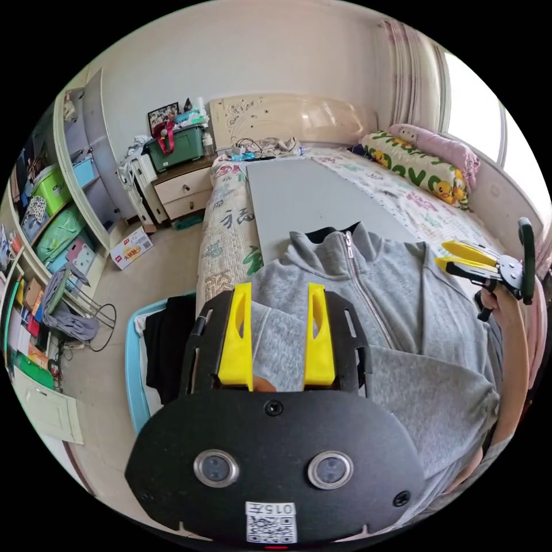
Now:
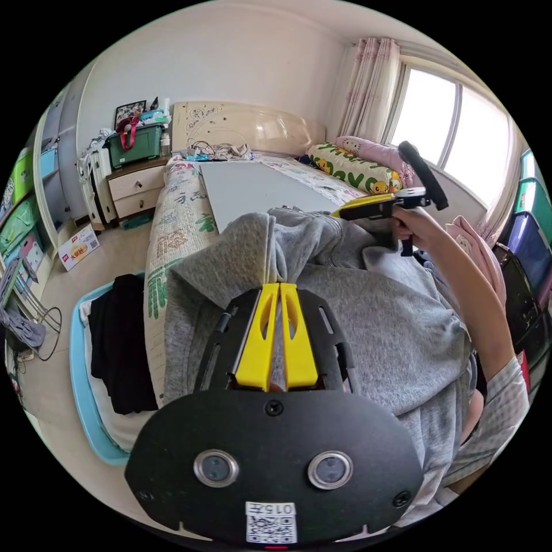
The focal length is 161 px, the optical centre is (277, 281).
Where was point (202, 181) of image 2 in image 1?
[248, 192]
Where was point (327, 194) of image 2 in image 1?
[389, 205]
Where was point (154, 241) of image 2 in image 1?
[201, 281]
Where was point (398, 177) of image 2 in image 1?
[462, 176]
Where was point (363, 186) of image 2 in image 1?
[425, 185]
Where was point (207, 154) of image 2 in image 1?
[254, 152]
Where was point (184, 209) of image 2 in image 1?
[231, 236]
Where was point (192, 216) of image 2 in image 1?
[239, 248]
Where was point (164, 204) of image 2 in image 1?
[210, 226]
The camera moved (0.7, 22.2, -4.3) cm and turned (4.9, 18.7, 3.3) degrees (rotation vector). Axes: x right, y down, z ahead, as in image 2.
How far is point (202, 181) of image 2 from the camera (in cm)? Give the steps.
Match in image 1: (248, 192)
Lens distortion: too large to triangulate
Depth ≈ 95.5 cm
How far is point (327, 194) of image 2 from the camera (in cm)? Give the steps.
Match in image 1: (389, 205)
Lens distortion: too large to triangulate
Depth ≈ 111.4 cm
